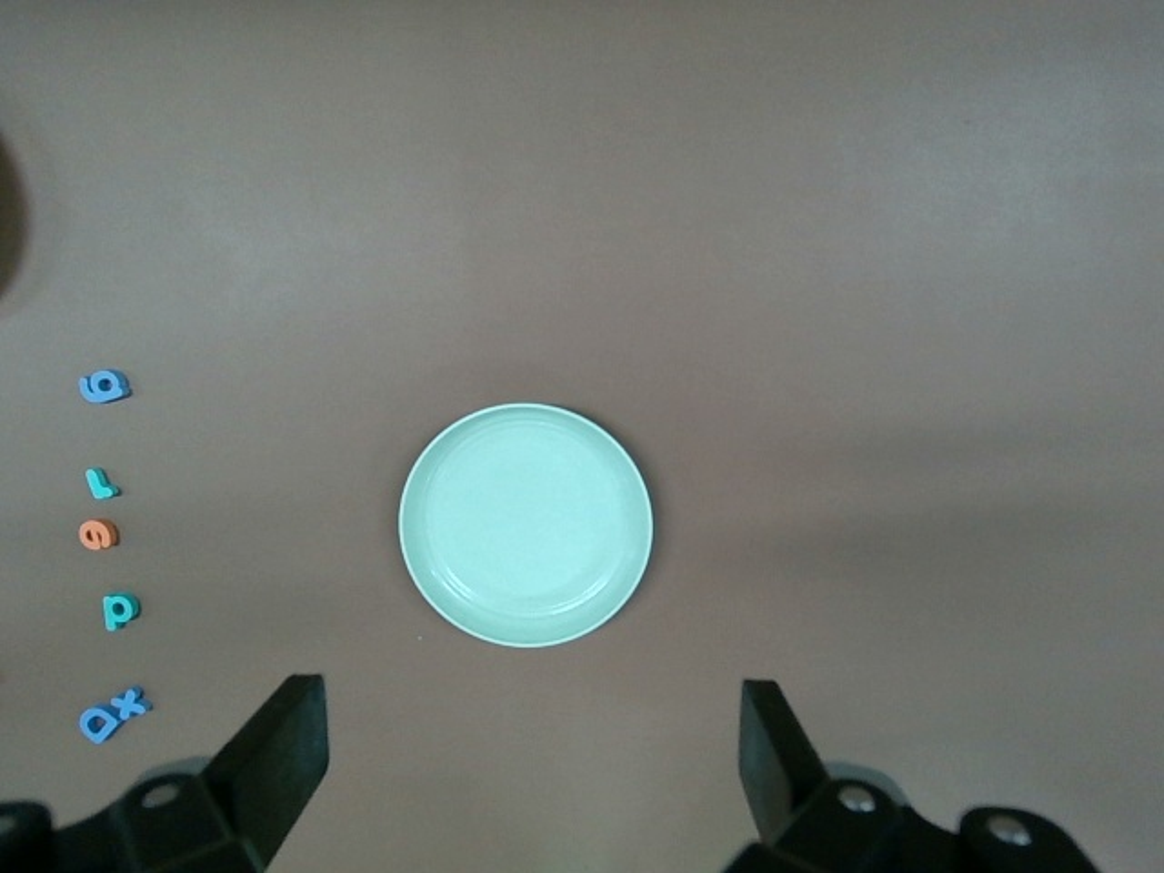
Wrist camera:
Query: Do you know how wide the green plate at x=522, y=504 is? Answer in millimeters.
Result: It's about 199 millimeters across.
